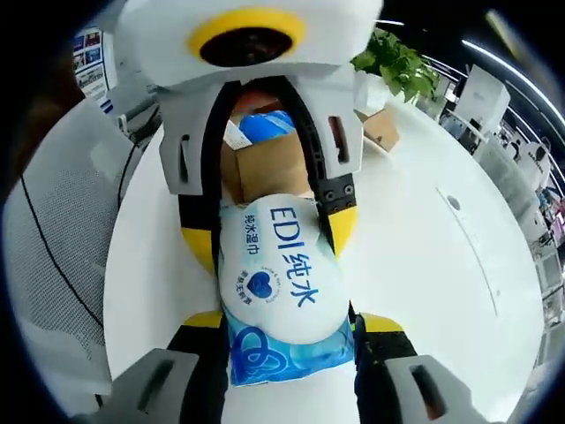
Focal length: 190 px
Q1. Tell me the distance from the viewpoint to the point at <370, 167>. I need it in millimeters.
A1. Roughly 287 mm.

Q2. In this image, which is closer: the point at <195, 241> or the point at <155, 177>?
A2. The point at <195, 241>, by the look of it.

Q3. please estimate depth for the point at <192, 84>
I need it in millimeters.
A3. Roughly 56 mm.

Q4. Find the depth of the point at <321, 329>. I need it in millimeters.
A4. I'd estimate 91 mm.

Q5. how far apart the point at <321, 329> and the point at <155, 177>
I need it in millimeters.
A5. About 312 mm, straight-line.

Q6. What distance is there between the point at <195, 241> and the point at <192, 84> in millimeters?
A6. My estimate is 92 mm.

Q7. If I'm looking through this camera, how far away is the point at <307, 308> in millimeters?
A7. The point at <307, 308> sits about 95 mm away.

